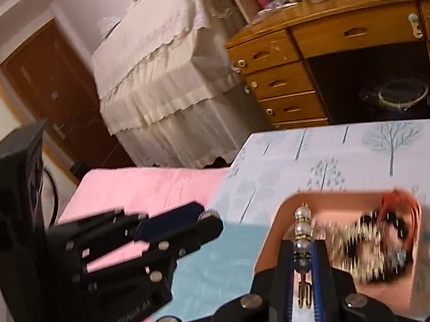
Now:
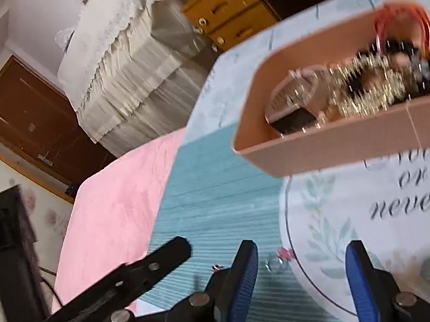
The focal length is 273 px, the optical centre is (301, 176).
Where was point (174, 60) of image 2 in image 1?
[206, 91]
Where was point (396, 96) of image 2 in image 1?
[374, 275]
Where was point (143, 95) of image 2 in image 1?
[169, 111]
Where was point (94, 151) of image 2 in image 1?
[107, 138]
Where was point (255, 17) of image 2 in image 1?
[292, 73]
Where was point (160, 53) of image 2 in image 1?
[195, 80]
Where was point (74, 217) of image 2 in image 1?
[76, 201]
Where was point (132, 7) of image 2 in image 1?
[179, 26]
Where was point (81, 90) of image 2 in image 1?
[111, 81]
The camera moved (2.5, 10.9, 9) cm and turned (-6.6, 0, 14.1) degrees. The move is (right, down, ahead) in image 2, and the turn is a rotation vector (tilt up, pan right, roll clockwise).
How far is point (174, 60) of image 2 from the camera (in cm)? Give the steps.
Same point in image 1: (206, 91)
Lens distortion: too large to triangulate
Depth ≈ 108.6 cm
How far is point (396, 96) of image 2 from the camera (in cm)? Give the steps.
Same point in image 1: (374, 275)
Lens distortion: too large to triangulate
Depth ≈ 18.6 cm
